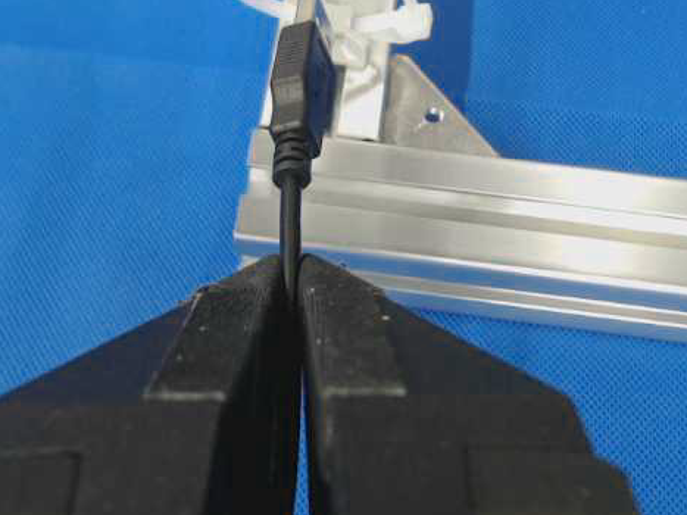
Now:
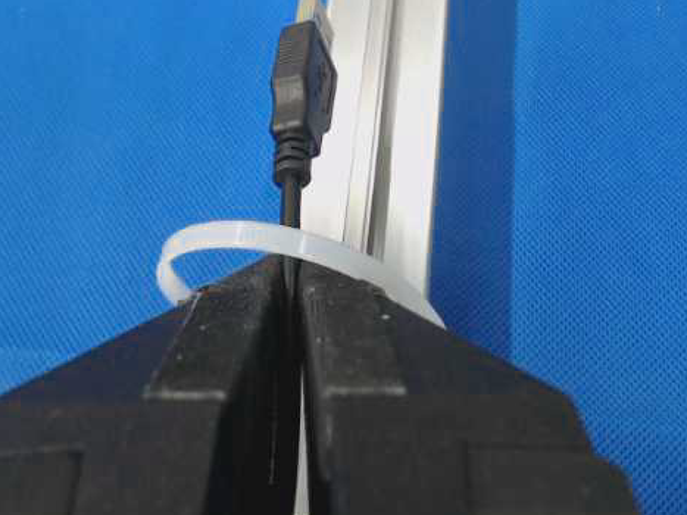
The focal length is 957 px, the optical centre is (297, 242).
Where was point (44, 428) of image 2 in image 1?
on the gripper
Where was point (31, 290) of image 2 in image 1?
[85, 13]
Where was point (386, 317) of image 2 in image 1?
on the gripper
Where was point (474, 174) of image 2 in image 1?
out of view
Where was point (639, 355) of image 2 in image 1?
[575, 61]
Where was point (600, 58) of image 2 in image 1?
out of view
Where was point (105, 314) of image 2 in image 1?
[144, 30]
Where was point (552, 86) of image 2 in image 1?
out of view
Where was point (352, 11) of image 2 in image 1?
out of view
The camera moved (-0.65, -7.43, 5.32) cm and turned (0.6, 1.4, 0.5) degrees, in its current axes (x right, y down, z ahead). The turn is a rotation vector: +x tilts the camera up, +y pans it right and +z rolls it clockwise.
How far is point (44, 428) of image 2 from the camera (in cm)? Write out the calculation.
In image 1: it moves with the camera, so can't triangulate
Estimated depth ≈ 7.6 cm
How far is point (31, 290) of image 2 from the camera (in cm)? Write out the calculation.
In image 1: (85, 13)
Lens distortion: small
Corrected for the turn = (85, 13) rotated by (-0.6, -1.4, -0.5) degrees = (59, 24)
Shift in y = 24 - 290 = -266 px
Pixels from centre = 24 - 242 = -218 px
Depth = (focal length · move down - pixels from centre · move ahead) / shift = (957 · (-7.43) - (-218) · 5.32) / (-266) = (-7110.51 - (-1159.76)) / (-266) = -5950.75 / (-266) = 22.4 cm
